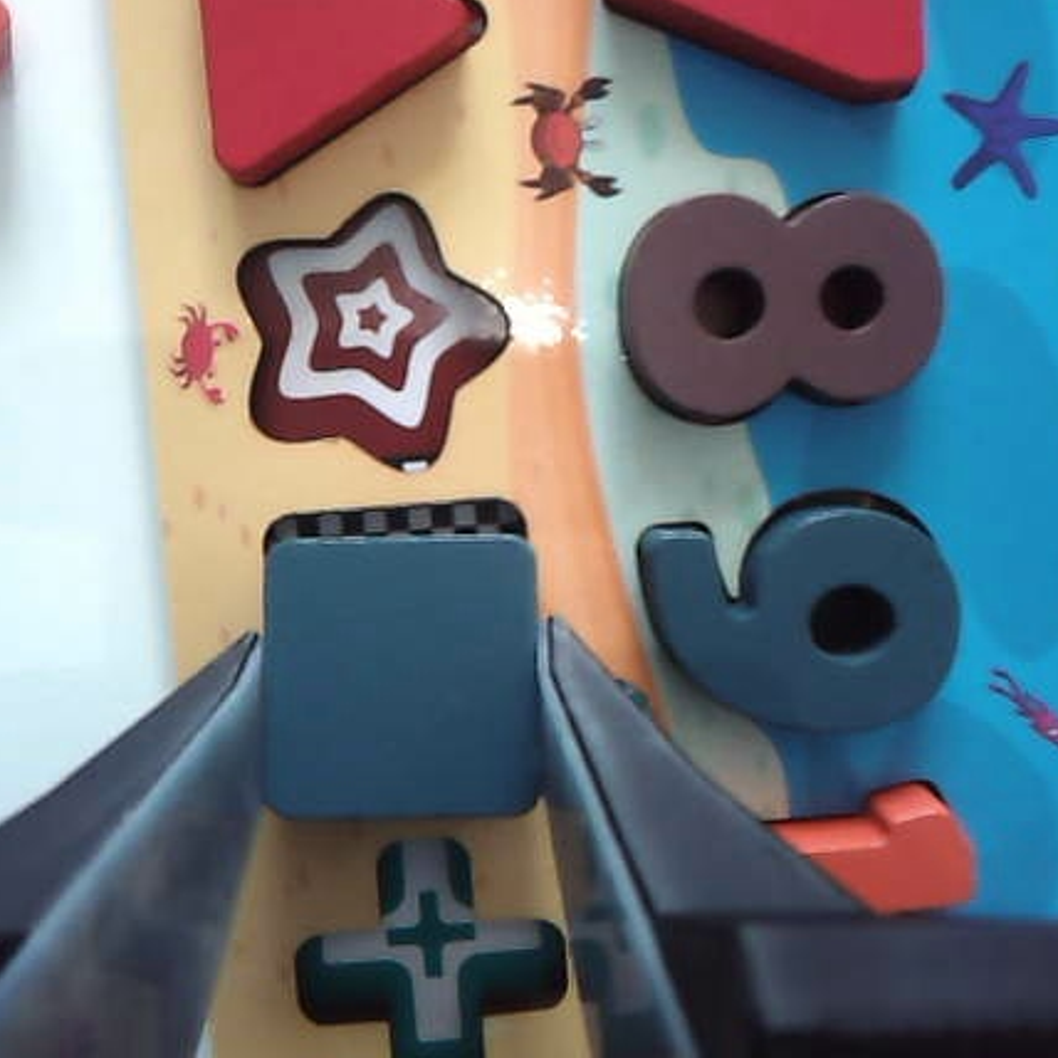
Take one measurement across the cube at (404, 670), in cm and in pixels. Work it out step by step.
True size: about 2.9 cm
Endpoints: (404, 532), (404, 816)
Apparent size = 816 - 532 = 284 px
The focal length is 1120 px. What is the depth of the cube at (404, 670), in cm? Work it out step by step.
Distance from the camera = focal length * true size / apparent size = 1120 * 2.9 / 284 = 11.4 cm
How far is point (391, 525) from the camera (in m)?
0.143
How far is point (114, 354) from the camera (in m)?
0.145
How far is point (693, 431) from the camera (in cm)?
14.4
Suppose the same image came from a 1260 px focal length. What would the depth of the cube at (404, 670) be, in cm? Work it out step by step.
Distance from the camera = focal length * true size / apparent size = 1260 * 2.9 / 284 = 12.9 cm
